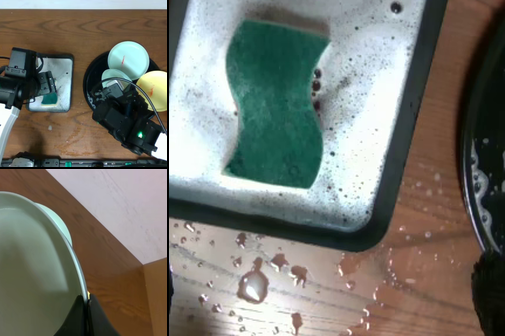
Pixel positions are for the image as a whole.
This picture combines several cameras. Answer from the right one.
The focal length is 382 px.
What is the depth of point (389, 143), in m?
0.306
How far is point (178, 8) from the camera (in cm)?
26.4
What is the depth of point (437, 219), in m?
0.332
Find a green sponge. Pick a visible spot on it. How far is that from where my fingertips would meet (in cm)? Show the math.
Where the fingertips would meet: at (318, 270), depth: about 9.5 cm
Green sponge: at (277, 101), depth: about 27.2 cm
Ahead = object depth - fingertip depth = 27.2 - 9.5 = 17.7 cm
Right of the fingertips: about -3.1 cm
Down from the fingertips: about -5.8 cm
Total distance = sqrt(ahead^2 + right^2 + down^2) = sqrt(17.7^2 + (-3.1)^2 + (-5.8)^2) = 18.9 cm
